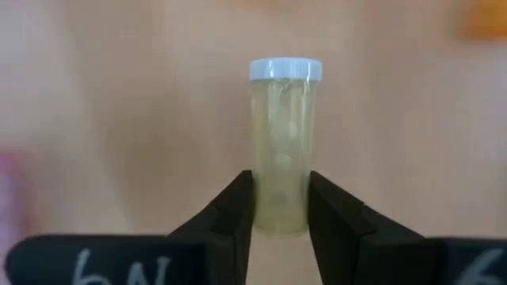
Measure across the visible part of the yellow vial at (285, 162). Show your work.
Physical span: about 6.3 cm
Edges: (285, 58), (285, 233)
Apparent span = 233 - 58 = 175 px
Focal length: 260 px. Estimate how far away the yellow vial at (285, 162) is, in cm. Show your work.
Depth = focal length * physical span / apparent span = 260 * 6.3 / 175 = 9.4 cm
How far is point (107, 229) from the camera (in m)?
0.135
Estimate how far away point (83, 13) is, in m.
0.117
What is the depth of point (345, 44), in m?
0.142
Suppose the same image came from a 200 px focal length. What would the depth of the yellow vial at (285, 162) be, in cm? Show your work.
Depth = focal length * physical span / apparent span = 200 * 6.3 / 175 = 7.2 cm
